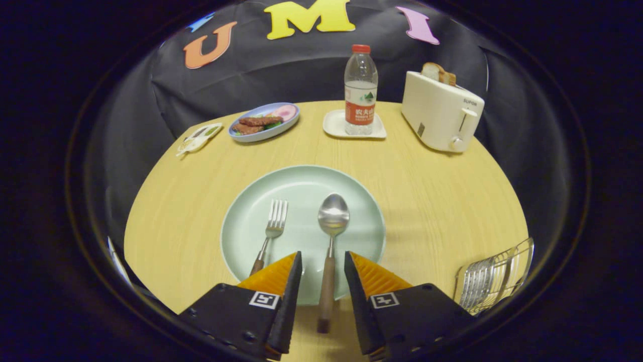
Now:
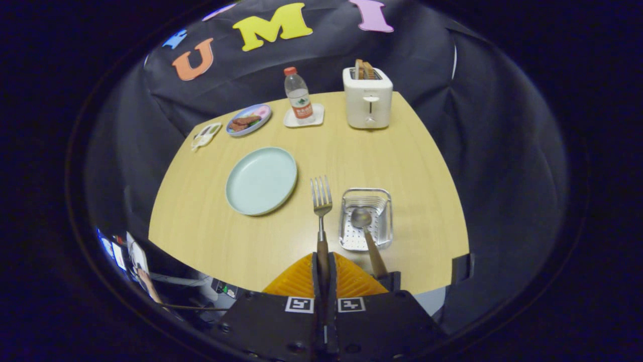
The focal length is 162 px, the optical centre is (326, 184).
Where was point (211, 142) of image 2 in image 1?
[205, 147]
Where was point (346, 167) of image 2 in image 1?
[445, 208]
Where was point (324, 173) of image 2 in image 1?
[419, 219]
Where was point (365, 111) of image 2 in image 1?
[456, 127]
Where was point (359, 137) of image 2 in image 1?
[439, 163]
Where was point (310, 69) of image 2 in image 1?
hidden
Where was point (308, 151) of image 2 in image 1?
[381, 177]
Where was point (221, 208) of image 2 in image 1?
[215, 271]
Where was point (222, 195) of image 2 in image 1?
[215, 246]
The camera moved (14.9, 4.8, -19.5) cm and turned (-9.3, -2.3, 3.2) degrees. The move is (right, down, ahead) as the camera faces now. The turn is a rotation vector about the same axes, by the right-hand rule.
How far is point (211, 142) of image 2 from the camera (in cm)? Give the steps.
Same point in image 1: (205, 147)
Lens distortion: too large to triangulate
Depth by eye ≈ 57.0 cm
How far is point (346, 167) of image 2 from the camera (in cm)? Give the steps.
Same point in image 1: (445, 208)
Lens distortion: too large to triangulate
Depth by eye ≈ 39.3 cm
